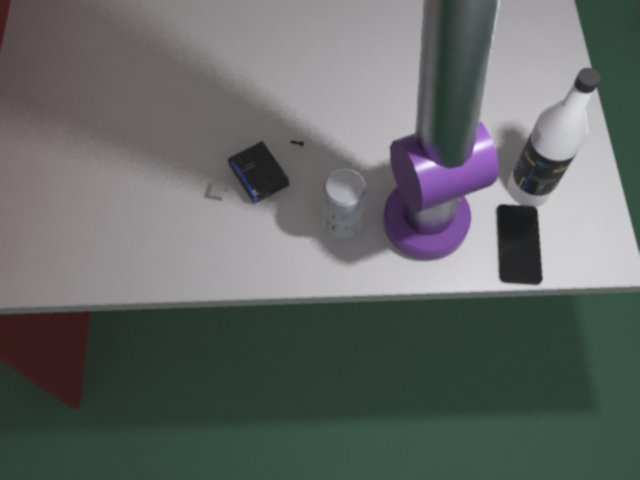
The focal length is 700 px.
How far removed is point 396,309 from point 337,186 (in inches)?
32.62

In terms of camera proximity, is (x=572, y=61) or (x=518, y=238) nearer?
(x=518, y=238)

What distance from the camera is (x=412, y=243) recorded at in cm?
113.0

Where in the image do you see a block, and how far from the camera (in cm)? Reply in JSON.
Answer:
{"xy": [218, 190], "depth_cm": 119.8}

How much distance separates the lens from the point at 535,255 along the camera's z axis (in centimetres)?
115.0

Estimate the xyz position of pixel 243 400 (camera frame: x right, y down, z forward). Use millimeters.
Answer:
(-190, 398, 1739)

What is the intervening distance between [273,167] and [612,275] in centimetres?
59.0

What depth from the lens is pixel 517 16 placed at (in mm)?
1383

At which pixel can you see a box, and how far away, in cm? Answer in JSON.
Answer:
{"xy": [258, 172], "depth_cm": 119.9}

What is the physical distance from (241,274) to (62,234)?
0.313 m

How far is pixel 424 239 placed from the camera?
113.4 cm

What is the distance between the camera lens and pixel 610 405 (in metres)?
1.732

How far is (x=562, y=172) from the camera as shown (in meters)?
1.105

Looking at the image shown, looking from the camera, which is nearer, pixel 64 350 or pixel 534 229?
pixel 534 229

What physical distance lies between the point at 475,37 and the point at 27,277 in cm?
79.8

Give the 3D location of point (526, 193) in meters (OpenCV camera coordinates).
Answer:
(0.344, -0.077, 1.166)

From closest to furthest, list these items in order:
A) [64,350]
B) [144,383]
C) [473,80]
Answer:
[473,80]
[64,350]
[144,383]

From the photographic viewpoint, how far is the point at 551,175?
3.618 feet

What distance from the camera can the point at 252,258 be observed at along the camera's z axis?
115.8 centimetres
